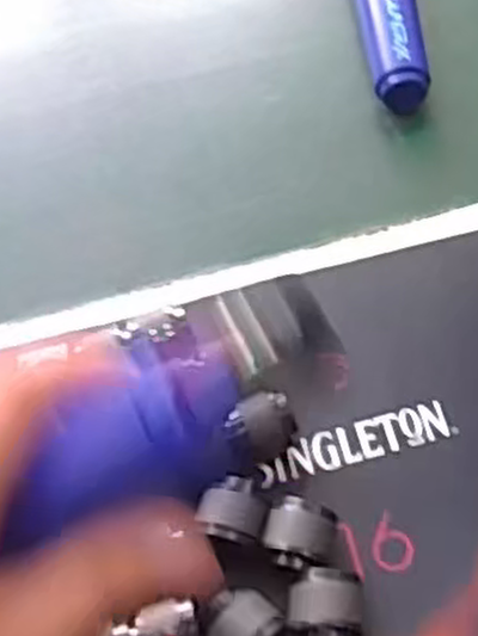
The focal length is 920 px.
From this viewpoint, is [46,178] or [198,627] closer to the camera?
[198,627]

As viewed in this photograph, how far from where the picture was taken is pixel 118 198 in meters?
0.508

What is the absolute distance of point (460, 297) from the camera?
1.438ft

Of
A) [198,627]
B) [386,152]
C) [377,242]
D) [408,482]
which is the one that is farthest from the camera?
[386,152]

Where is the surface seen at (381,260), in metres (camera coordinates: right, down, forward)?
(0.071, -0.029, 0.453)

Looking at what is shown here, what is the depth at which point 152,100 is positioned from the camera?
532mm

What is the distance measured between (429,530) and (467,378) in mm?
71

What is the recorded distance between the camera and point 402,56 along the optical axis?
48.9 centimetres

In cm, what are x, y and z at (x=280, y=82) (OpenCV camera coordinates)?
(2.4, -13.9, 53.6)

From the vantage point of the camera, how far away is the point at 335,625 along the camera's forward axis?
359mm

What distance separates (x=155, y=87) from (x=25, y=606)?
0.350m

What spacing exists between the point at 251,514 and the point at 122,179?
214 millimetres

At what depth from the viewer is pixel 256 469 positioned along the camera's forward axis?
410 millimetres

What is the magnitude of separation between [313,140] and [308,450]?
0.620 ft

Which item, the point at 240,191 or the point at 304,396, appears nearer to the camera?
the point at 304,396

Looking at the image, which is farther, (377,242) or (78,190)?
(78,190)

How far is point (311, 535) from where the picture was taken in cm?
37.3

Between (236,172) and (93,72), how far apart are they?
109mm

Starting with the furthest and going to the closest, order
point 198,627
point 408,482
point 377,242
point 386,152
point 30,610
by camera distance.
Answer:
point 386,152 → point 377,242 → point 408,482 → point 198,627 → point 30,610

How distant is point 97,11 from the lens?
0.577 metres

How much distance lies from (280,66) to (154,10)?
9.9 cm

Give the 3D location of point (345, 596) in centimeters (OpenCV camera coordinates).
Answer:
(4.2, 10.7, 36.2)

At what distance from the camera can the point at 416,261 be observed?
17.75 inches
